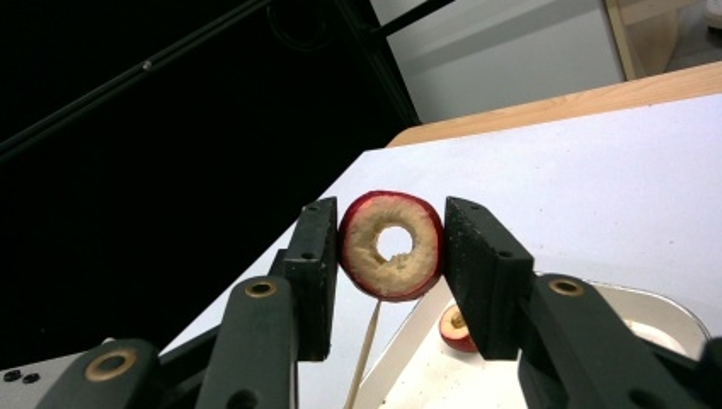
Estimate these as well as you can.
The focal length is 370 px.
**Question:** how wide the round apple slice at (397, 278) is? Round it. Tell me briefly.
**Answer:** It measures about 2 centimeters.

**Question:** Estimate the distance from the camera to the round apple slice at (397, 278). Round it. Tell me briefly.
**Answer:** Estimated at 8 centimeters.

